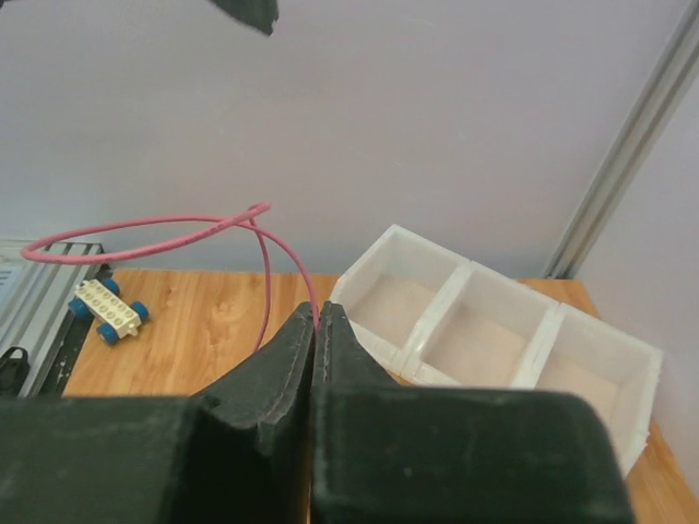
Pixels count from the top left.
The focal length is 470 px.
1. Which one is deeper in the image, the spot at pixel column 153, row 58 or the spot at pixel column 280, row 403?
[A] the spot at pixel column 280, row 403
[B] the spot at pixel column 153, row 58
[B]
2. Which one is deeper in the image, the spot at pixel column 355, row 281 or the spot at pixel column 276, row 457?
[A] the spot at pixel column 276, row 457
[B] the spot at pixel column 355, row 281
[B]
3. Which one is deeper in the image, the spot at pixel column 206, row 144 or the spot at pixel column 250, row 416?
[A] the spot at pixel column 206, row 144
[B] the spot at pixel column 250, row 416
[A]
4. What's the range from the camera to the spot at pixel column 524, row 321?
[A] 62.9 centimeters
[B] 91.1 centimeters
[A]
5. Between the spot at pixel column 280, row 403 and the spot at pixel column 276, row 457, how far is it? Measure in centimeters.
0.9 centimeters
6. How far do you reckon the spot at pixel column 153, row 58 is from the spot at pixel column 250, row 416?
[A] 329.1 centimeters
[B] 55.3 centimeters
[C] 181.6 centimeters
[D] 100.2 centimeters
[B]
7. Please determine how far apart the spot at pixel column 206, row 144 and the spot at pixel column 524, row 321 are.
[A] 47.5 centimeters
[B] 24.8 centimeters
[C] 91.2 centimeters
[A]
